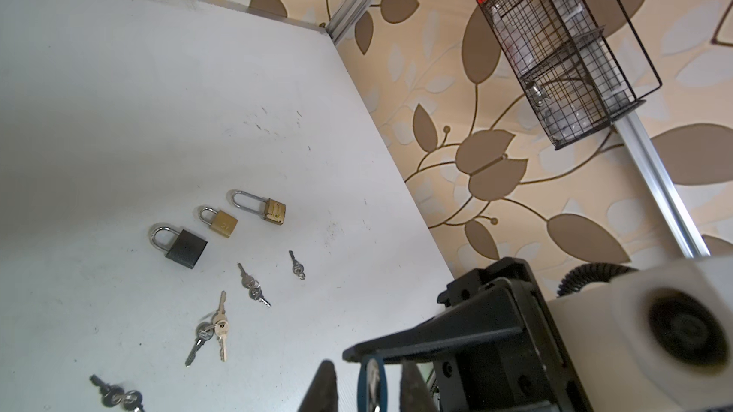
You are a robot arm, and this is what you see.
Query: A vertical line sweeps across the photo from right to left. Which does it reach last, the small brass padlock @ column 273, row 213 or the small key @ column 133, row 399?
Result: the small key
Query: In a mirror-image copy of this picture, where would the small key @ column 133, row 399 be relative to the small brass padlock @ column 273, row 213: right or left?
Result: right
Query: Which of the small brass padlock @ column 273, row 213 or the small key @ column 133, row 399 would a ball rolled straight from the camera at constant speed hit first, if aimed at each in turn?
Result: the small key
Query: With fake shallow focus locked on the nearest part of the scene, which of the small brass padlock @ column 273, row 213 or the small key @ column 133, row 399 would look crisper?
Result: the small key
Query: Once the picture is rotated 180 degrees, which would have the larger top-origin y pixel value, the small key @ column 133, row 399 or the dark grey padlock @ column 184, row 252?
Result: the dark grey padlock
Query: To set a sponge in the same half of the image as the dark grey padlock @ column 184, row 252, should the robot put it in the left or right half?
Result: left
